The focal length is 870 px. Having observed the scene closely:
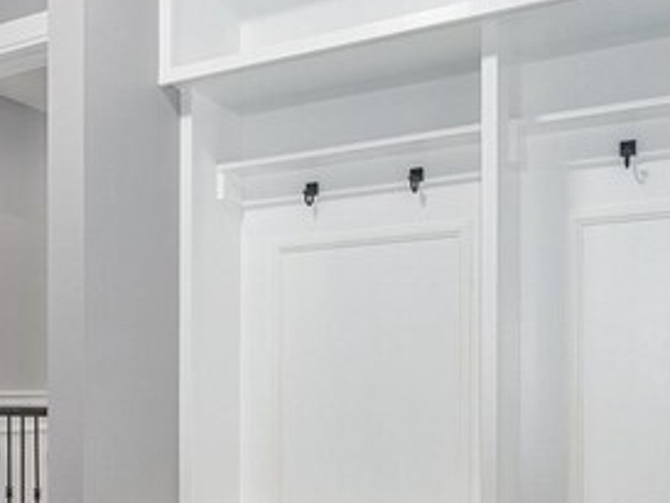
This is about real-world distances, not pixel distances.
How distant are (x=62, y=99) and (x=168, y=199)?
0.44 meters

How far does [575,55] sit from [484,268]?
27.0 inches

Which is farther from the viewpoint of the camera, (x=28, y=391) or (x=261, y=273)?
(x=28, y=391)

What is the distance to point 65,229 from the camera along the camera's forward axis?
2.33m

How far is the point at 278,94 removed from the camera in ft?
9.37

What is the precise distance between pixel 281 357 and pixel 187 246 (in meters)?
0.47

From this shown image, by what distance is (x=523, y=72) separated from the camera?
8.43 ft

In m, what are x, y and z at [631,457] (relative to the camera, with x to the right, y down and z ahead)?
(0.78, 0.55, 2.33)

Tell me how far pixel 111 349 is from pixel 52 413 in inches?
9.4

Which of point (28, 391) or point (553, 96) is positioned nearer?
point (553, 96)

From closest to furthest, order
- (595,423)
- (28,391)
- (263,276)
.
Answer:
(595,423), (263,276), (28,391)

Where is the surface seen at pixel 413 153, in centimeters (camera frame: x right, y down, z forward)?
(23, -28, 267)

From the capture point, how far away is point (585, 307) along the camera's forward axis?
2.43m

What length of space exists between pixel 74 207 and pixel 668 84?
5.24 ft

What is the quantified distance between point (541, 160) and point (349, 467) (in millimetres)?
1059

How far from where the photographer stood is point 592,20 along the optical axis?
7.69 feet

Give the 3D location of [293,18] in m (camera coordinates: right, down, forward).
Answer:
(-0.15, -0.74, 2.93)

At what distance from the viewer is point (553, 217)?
2.48m

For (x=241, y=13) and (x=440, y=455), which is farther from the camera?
(x=241, y=13)

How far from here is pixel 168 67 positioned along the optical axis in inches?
105

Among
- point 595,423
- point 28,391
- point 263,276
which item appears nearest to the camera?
point 595,423

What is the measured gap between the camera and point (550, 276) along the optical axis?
8.11 ft

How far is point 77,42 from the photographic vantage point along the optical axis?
7.84 feet
